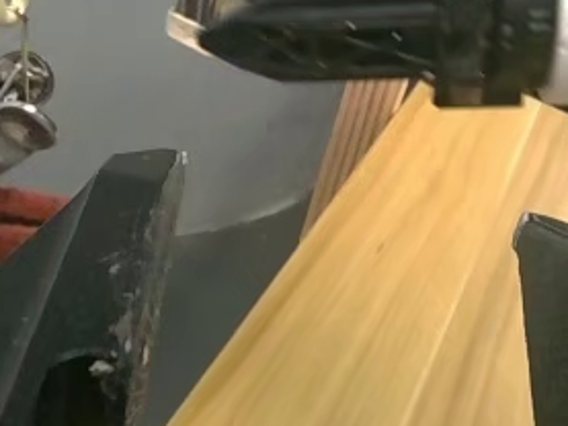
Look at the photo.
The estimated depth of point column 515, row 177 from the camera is 57.6 centimeters.
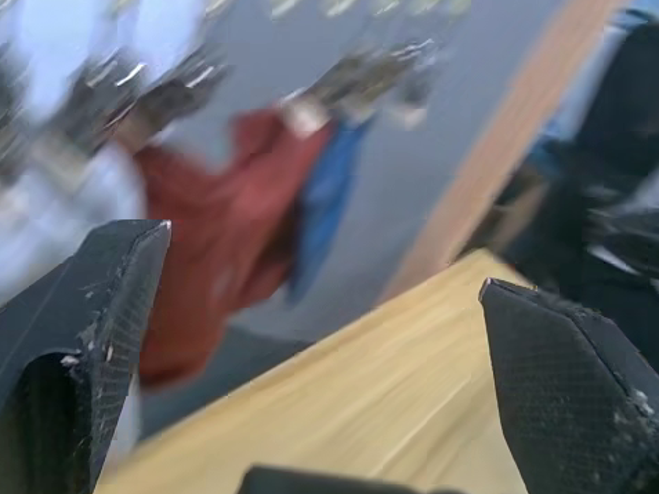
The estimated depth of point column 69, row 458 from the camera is 6.7 centimeters.
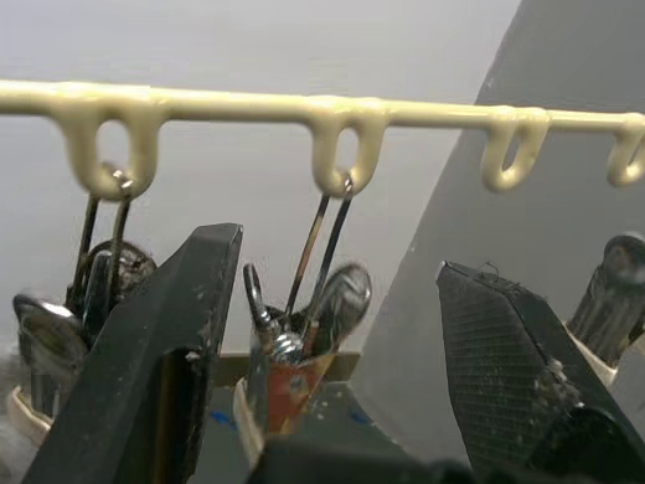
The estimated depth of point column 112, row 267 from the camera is 11.0 centimeters.
